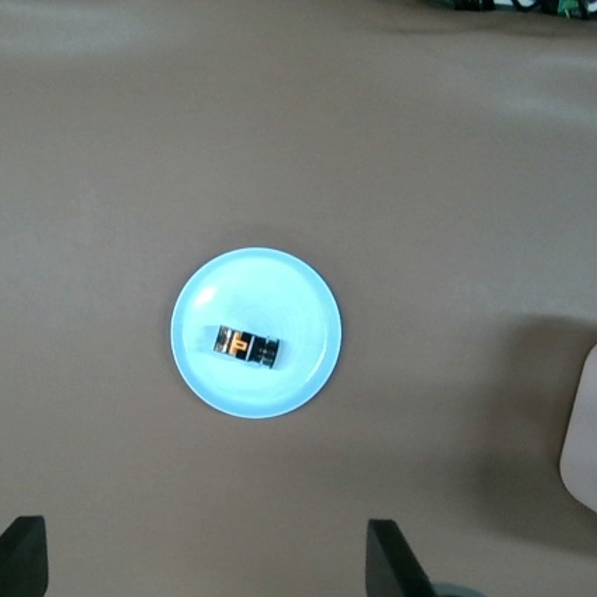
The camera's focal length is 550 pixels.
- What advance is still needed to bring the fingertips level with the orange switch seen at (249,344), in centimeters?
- Approx. 41.6 centimeters.
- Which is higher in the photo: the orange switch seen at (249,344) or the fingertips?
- The orange switch seen at (249,344).
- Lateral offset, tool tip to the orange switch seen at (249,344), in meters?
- Right by 0.019 meters.
